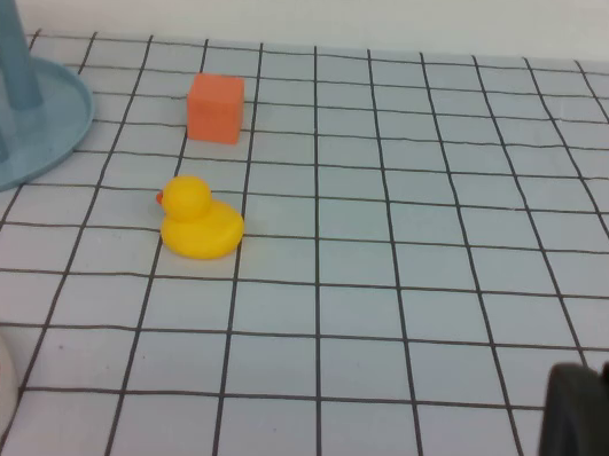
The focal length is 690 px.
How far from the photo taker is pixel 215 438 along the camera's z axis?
0.327m

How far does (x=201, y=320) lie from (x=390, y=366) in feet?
0.344

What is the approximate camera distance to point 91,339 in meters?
0.364

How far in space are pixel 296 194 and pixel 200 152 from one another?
80mm

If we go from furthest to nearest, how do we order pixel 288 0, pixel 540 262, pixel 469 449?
1. pixel 288 0
2. pixel 540 262
3. pixel 469 449

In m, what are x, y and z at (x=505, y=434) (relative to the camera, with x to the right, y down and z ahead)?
(0.099, 0.102, 0.342)

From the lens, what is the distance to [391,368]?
0.365m

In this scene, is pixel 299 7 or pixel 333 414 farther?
pixel 299 7

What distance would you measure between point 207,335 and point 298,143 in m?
0.189

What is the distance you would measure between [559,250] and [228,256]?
211 millimetres

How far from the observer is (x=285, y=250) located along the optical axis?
424 millimetres

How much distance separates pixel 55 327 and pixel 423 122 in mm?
317

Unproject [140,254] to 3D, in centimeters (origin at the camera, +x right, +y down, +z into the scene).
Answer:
(-9.7, 1.6, 41.3)

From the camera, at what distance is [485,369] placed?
1.216 ft

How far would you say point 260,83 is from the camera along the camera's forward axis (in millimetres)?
568

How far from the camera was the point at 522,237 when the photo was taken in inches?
17.84

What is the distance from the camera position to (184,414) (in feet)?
1.100

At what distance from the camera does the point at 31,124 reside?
19.52 inches

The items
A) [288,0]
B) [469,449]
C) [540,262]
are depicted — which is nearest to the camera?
[469,449]

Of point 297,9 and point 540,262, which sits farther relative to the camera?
point 297,9

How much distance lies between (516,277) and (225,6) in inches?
13.47

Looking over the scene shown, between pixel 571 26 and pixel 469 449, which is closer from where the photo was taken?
pixel 469 449

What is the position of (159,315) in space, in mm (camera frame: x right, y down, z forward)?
(-79, 48, 379)
